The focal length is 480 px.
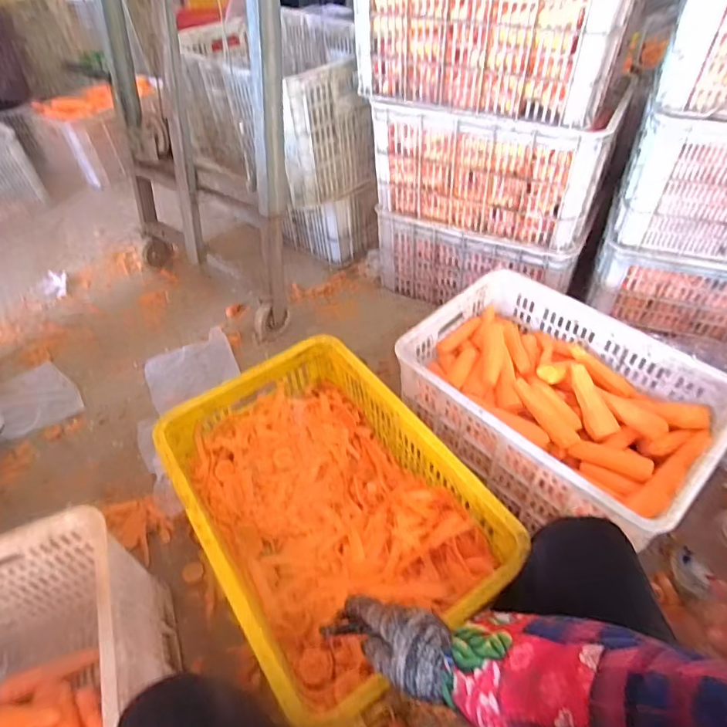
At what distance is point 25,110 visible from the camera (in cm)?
208.8

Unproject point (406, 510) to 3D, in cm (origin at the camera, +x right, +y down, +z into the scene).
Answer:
(6.7, 22.9, 74.8)

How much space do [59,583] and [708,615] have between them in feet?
3.266

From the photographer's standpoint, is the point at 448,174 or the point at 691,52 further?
the point at 448,174

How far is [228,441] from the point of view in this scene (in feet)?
2.802

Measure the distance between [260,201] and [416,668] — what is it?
96.4 centimetres

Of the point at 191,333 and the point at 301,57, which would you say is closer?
the point at 191,333

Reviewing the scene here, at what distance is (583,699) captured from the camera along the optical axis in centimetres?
33.5

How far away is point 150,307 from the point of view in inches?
58.38

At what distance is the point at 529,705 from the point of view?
365mm

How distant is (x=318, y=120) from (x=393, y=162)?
0.677ft

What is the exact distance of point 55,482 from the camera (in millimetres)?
1076

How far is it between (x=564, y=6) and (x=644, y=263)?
1.747 feet

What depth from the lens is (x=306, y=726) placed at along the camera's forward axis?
0.508 metres

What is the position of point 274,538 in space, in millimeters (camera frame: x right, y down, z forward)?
(-147, 288, 790)

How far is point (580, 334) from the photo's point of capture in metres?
0.987

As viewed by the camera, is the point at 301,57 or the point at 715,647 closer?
the point at 715,647

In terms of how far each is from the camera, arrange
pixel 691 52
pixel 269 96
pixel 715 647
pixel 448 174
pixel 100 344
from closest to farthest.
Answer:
pixel 715 647 < pixel 691 52 < pixel 269 96 < pixel 448 174 < pixel 100 344

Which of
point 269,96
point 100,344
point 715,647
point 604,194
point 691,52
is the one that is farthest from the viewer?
point 100,344

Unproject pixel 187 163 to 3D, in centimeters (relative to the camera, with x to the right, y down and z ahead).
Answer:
(-43.9, -50.1, 120.0)

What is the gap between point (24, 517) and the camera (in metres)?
1.024

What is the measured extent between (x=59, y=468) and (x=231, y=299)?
62.7cm

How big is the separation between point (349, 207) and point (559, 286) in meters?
0.638
